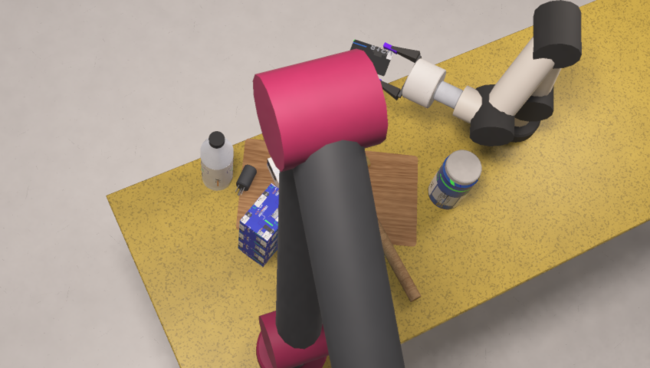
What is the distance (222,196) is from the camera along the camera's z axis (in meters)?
1.667

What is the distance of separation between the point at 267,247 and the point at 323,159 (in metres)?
0.708

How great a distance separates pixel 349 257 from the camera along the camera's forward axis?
827 millimetres

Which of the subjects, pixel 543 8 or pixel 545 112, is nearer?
pixel 543 8

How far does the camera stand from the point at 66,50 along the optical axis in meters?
2.459

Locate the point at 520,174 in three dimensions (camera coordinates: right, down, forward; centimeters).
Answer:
(42.5, -2.1, 176.6)

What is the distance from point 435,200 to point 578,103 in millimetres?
439

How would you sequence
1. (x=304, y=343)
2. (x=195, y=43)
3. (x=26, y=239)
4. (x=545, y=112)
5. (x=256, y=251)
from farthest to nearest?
(x=195, y=43), (x=26, y=239), (x=545, y=112), (x=256, y=251), (x=304, y=343)

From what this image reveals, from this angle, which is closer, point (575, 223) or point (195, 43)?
point (575, 223)

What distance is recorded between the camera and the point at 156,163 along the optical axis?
2.358 metres

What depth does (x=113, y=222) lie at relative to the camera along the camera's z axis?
2.278 m

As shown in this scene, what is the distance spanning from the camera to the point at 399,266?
1.628 metres

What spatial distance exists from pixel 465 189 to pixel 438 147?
18.8 cm

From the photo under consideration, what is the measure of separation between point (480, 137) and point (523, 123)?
8.36 inches

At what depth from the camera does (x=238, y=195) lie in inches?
65.25

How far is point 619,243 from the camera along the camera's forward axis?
7.995 ft

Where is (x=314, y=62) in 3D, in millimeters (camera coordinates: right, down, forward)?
(-11, -124, 826)
